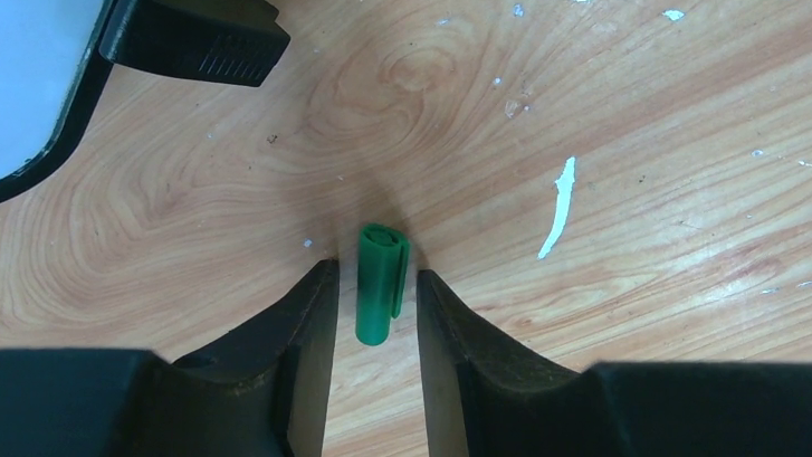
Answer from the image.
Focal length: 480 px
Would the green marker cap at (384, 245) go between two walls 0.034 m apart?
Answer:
yes
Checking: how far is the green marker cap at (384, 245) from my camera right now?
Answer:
The distance between the lens and the green marker cap at (384, 245) is 0.136 m.
